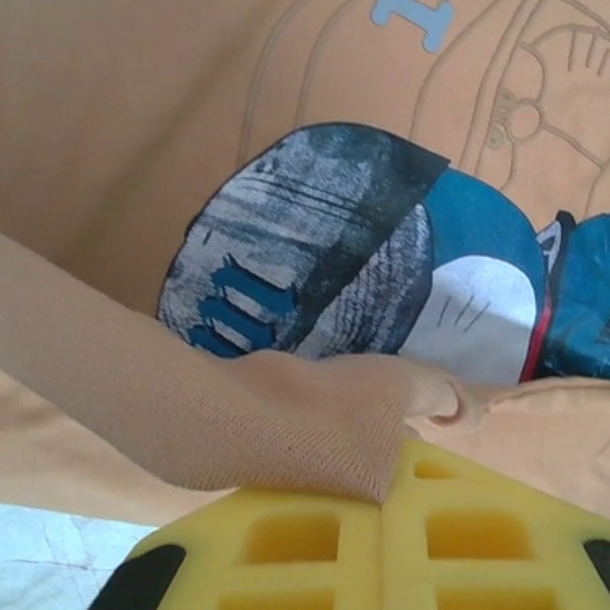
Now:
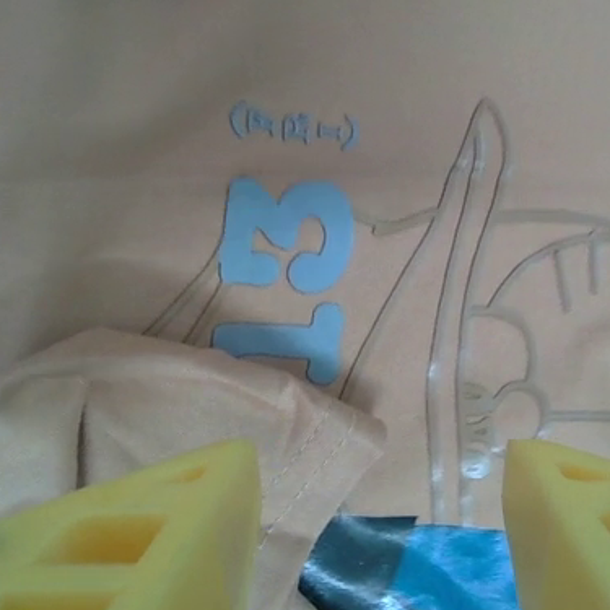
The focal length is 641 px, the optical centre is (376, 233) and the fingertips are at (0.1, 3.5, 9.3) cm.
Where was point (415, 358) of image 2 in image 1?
[482, 59]
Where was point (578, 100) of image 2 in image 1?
out of view
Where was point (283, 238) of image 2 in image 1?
out of view
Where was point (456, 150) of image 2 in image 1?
out of view
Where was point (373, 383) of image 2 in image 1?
[455, 63]
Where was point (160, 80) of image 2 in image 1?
out of view
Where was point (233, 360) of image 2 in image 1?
[386, 12]
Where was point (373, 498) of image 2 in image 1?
[433, 133]
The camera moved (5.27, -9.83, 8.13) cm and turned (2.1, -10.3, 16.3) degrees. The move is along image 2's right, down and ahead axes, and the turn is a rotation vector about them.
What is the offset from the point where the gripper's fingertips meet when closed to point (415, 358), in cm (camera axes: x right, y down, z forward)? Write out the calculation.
In image 1: (482, 59)
Lens distortion: small
With the camera's turn undone = (482, 59) rotated by (-2.1, 10.3, -16.3) degrees = (549, 37)
Parallax in y = 37 - 358 = -321 px
Pixels from centre = 37 - 233 = -196 px
Depth = (focal length * move down - pixels from centre * move ahead) / parallax = (641 * (-9.83) - (-196) * 8.13) / (-321) = (-6301.03 - (-1593.48)) / (-321) = -4707.55 / (-321) = 14.7 cm
Right of the camera = (x - centre x) * depth / focal length = (415 - 376) * 14.7 / 641 = 0.9 cm
Down from the camera = (y - centre y) * depth / focal length = (358 - 233) * 14.7 / 641 = 2.9 cm
From the fingertips = (right, down, depth) - fingertips = (0.9, 2.9, 14.7) - (0.1, 3.5, 9.3) = (0.8, -0.6, 5.4) cm
Is that point where the fingertips would close? no
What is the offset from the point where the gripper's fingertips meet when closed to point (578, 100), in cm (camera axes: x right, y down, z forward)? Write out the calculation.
In image 1: out of view, so can't triangulate
Estimated depth ~ 14.7 cm
Right of the camera = (x - centre x) * depth / focal length = (578 - 376) * 14.7 / 641 = 4.6 cm
Down from the camera = (y - centre y) * depth / focal length = (100 - 233) * 14.7 / 641 = -3.1 cm
From the fingertips = (right, down, depth) - fingertips = (4.6, -3.1, 14.7) - (0.1, 3.5, 9.3) = (4.5, -6.6, 5.4) cm
Is that point where the fingertips would close? no
